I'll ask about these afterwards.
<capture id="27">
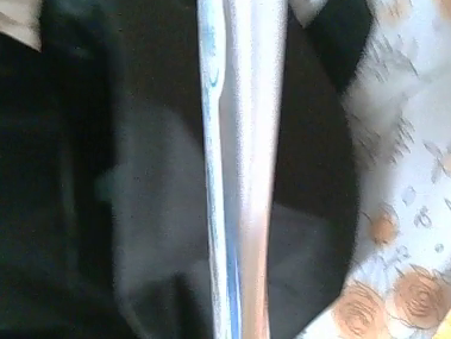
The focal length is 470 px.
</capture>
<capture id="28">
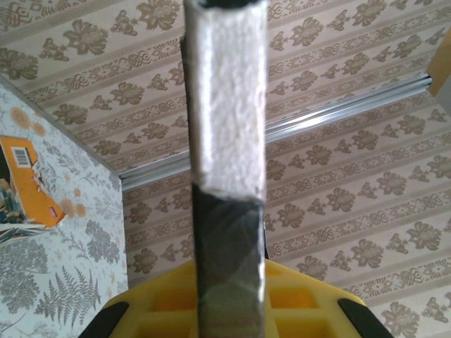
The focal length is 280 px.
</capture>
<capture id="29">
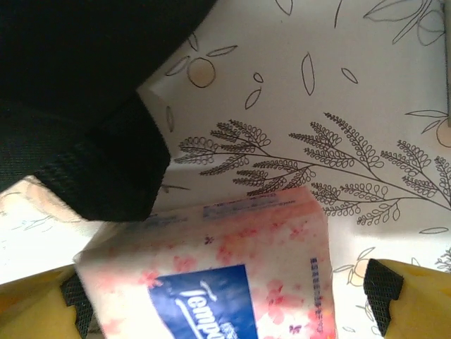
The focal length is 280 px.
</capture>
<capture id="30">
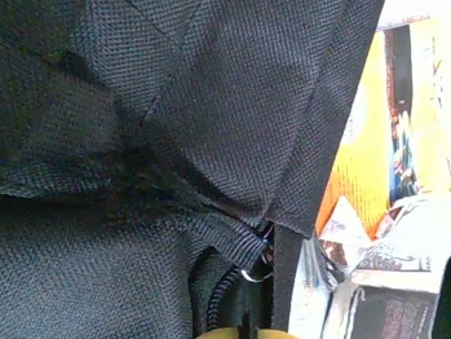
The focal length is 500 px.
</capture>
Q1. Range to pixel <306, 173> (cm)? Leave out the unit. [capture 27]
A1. 19.3

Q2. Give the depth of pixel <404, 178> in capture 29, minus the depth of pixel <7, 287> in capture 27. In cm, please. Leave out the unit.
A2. -14.6

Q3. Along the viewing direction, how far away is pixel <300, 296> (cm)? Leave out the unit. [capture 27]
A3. 21.9

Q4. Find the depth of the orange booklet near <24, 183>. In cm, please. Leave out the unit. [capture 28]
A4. 42.9

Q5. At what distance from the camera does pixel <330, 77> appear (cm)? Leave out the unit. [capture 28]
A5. 71.0

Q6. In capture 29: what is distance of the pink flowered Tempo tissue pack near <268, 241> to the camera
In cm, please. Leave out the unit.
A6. 7.7

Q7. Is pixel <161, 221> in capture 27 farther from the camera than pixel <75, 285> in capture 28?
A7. no

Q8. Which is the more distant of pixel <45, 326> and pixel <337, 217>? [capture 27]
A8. pixel <45, 326>

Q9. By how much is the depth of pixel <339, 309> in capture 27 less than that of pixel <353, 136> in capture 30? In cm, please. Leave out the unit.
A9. 9.7

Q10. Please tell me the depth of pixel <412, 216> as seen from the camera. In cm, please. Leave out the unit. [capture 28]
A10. 65.7

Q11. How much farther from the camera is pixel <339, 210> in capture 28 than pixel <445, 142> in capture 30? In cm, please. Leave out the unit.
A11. 23.7

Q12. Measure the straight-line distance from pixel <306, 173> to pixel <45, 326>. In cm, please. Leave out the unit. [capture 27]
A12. 16.2

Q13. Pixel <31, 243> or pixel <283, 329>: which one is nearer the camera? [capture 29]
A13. pixel <283, 329>

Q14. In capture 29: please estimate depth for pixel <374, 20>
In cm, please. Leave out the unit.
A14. 8.5

